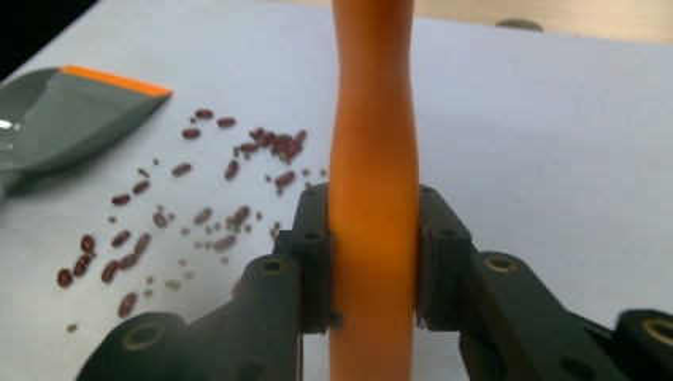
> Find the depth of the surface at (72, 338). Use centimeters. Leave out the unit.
22.8
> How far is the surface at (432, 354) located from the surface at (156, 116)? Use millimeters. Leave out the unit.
312
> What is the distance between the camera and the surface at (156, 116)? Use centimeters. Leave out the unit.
33.1
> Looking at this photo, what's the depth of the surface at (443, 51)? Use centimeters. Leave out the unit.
29.9
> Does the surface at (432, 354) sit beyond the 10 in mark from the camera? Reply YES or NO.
NO
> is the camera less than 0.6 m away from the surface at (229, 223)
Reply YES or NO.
YES
